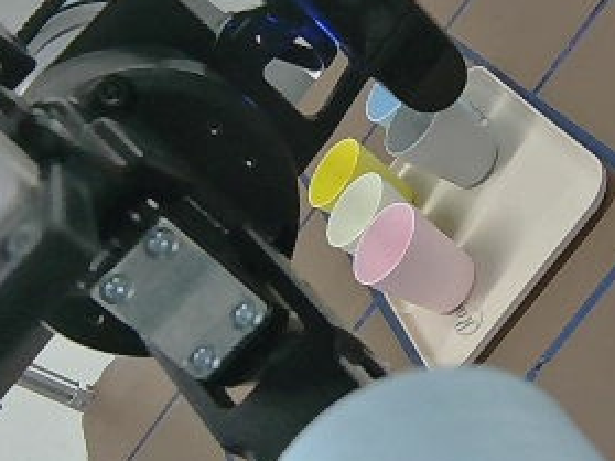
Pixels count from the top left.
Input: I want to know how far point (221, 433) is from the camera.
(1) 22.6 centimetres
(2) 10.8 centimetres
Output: (1) 22.6 centimetres
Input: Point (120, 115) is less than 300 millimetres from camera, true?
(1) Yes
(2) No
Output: (1) Yes
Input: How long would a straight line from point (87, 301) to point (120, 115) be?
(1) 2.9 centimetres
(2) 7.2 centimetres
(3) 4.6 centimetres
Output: (3) 4.6 centimetres
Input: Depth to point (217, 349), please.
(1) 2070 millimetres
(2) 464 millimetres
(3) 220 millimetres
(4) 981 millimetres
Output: (3) 220 millimetres
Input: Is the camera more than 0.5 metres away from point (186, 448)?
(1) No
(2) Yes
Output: (2) Yes
